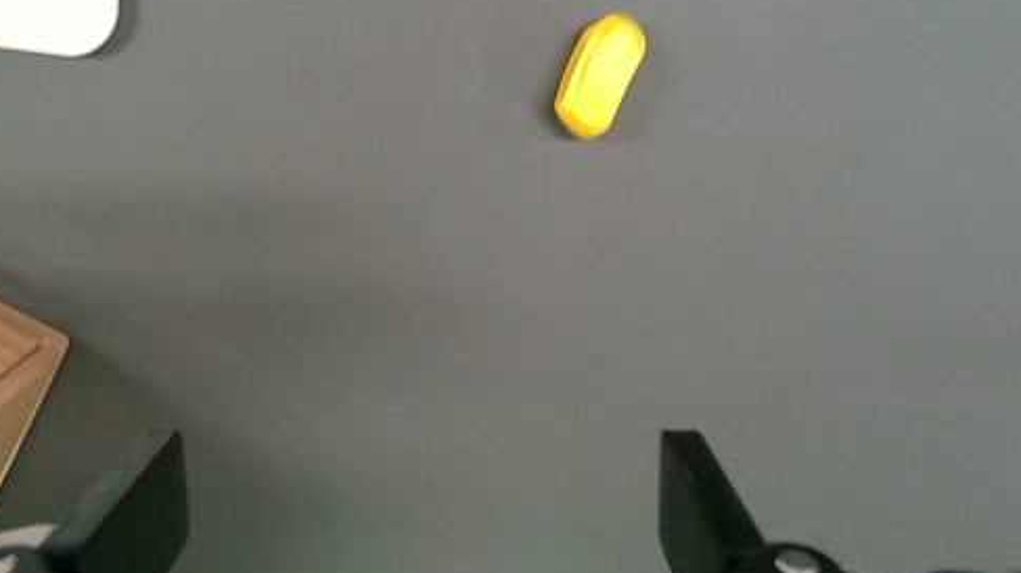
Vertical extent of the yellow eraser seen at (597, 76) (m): 0.045
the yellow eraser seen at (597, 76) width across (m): 0.040
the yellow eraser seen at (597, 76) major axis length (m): 0.082
